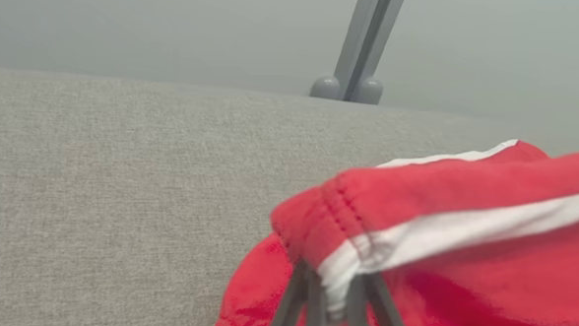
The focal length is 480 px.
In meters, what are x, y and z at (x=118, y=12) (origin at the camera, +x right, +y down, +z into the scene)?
(-0.182, -0.161, 0.576)

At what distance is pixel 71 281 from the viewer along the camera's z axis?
18.9 cm

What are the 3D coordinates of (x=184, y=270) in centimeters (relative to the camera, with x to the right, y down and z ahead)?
(-4.3, 4.5, 20.4)

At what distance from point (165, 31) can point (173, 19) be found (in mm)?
17

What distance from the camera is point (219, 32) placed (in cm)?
61.6

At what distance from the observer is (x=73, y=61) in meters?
0.595

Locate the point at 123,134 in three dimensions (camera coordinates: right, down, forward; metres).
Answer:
(-0.088, -0.014, 0.277)

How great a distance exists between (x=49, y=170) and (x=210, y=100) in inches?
4.81

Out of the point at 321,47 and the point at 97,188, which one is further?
the point at 321,47

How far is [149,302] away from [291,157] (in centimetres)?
13.2

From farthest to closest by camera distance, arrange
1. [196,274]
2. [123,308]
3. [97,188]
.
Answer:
[97,188] > [196,274] > [123,308]

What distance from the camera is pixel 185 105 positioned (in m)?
0.322

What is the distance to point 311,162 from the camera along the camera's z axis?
29.2 centimetres

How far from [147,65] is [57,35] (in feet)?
0.313

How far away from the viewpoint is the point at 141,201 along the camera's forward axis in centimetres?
23.3

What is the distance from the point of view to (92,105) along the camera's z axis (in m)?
0.296

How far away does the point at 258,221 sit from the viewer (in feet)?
0.781

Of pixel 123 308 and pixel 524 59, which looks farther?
pixel 524 59

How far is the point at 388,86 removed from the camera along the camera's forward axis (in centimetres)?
73.4

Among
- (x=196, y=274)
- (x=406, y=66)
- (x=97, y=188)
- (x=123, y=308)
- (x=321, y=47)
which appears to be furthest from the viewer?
(x=406, y=66)

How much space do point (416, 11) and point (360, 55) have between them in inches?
3.65

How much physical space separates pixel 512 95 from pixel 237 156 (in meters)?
0.661
